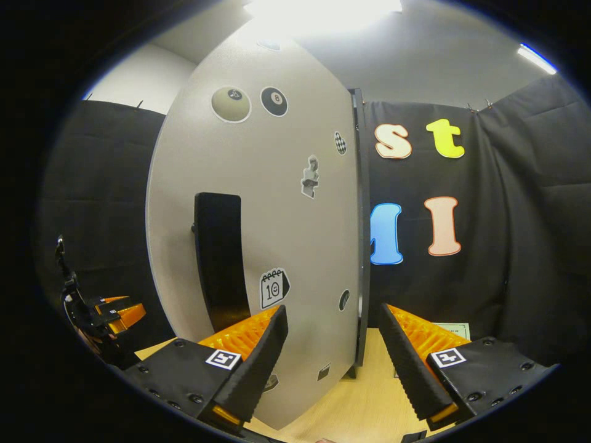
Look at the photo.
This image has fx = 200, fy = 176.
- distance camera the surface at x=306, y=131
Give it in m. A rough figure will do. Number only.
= 0.24
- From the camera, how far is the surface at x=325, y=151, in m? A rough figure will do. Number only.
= 0.27
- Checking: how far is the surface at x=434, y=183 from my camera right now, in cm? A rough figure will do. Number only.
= 67
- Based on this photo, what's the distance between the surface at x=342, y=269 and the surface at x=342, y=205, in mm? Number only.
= 120
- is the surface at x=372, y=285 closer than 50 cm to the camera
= nope
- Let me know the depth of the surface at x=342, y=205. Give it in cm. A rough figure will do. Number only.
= 31
